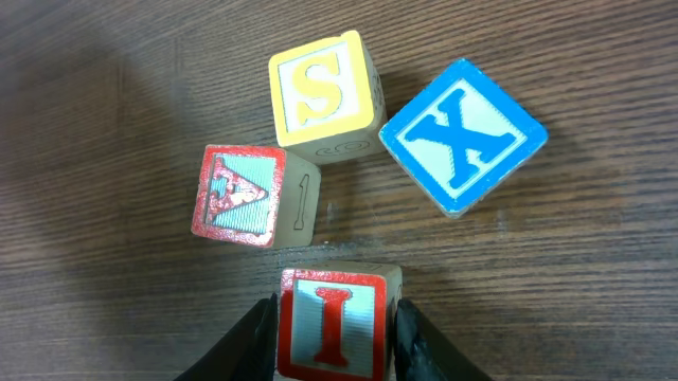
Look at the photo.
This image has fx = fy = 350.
what's the forward distance to the cube at <462, 135> from the fingertips along the gripper's axis
Measure in m. No need to be exact.

0.01 m

Horizontal and vertical move so the jaws point at the cube at <462, 135> in m? No need to be exact.

right 0.03 m, up 0.05 m

